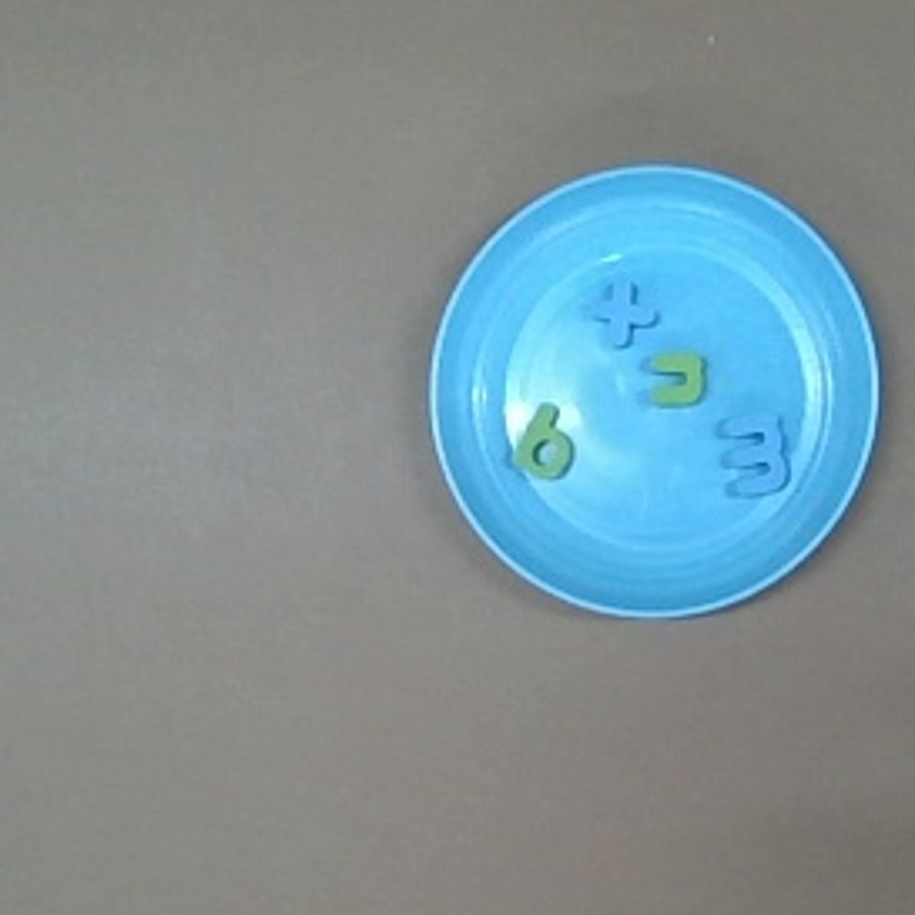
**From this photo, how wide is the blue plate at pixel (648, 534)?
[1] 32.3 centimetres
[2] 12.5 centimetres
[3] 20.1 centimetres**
3

